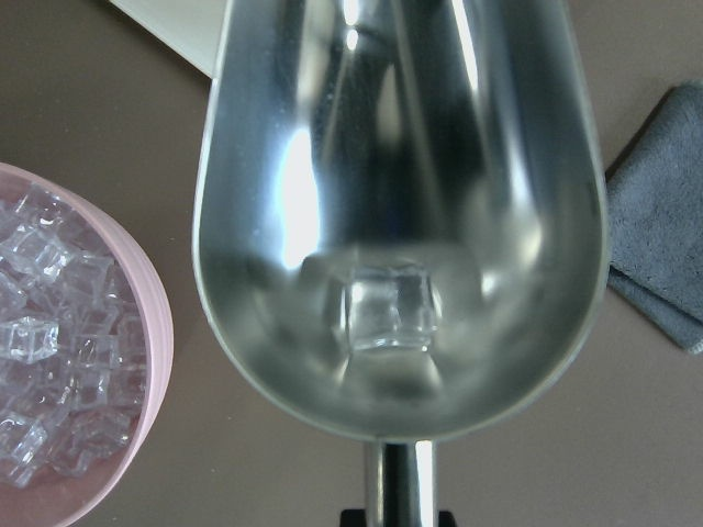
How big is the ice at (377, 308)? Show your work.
Real size ≈ 2.6 cm
Edge pixels: (343, 309), (433, 307)
Size in the image = √((433 − 343)² + (309 − 307)²) = 90 px
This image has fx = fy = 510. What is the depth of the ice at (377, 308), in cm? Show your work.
Distance from the camera = focal length × real size ÷ size in the image = 510 × 2.6 ÷ 90 = 14.7 cm
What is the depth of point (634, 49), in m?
0.31
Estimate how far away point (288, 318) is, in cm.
14.2
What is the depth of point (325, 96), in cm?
16.2
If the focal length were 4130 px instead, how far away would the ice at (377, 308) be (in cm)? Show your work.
Distance from the camera = focal length × real size ÷ size in the image = 4130 × 2.6 ÷ 90 = 119.3 cm
